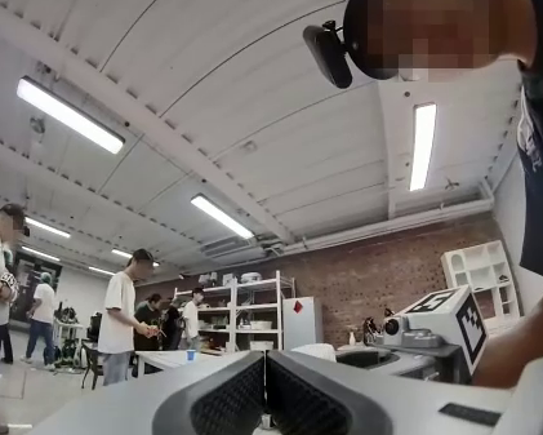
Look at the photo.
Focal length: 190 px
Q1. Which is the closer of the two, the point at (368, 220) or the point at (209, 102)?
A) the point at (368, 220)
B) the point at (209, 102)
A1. B

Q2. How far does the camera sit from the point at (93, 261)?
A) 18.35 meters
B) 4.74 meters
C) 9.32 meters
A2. B

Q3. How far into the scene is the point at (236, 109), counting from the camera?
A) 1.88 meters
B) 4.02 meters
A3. A

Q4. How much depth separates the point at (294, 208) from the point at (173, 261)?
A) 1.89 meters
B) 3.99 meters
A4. A

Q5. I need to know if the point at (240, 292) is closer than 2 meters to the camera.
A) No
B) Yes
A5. A

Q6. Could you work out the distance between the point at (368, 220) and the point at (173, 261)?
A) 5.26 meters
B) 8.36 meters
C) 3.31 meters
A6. A

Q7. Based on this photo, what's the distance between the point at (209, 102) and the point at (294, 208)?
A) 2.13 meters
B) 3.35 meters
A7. A

